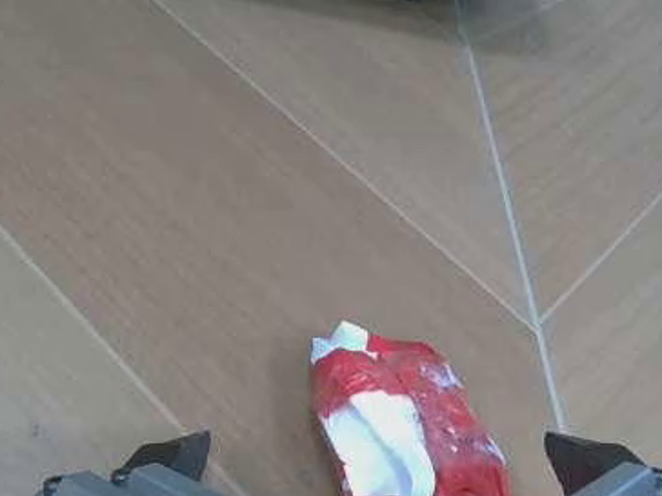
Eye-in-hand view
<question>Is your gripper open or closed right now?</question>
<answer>My gripper is open, with its fingers spread wide apart.</answer>
<question>Estimate the real-world distance between the floor at 46,206 and the garbage at 402,435.</question>
<answer>17 cm</answer>
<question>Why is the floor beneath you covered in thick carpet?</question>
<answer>It isn't; it's bare, with a wood look.</answer>
<question>which one closer to camera, the garbage at 402,435 or the spot at pixel 111,267?</question>
<answer>The garbage at 402,435</answer>
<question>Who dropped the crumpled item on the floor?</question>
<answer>Can't tell from the photo.</answer>
